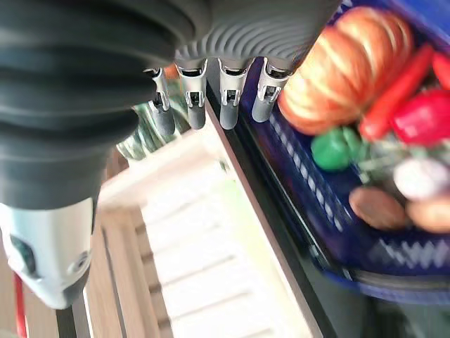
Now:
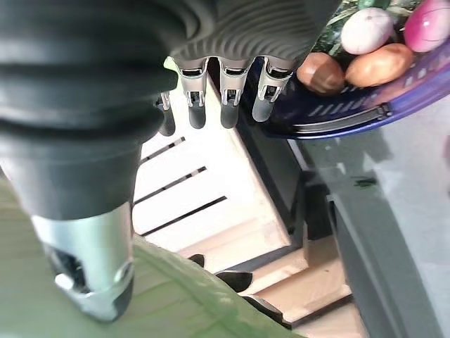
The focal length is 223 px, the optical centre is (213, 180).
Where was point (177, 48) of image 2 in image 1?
on the gripper
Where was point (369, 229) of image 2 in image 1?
out of view
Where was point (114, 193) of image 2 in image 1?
on the gripper
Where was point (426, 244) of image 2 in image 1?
out of view
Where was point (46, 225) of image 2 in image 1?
on the gripper
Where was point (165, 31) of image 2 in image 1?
on the gripper
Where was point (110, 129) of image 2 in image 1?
on the gripper
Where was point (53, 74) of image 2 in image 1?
on the gripper
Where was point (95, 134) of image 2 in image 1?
on the gripper
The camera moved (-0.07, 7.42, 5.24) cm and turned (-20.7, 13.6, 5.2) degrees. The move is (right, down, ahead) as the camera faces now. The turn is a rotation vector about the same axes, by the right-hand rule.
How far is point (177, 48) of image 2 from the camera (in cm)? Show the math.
Same point in image 1: it moves with the camera, so can't triangulate
Estimated depth ≈ 6.4 cm
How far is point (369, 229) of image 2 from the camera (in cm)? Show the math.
Same point in image 1: out of view, so can't triangulate
Estimated depth ≈ 76.8 cm
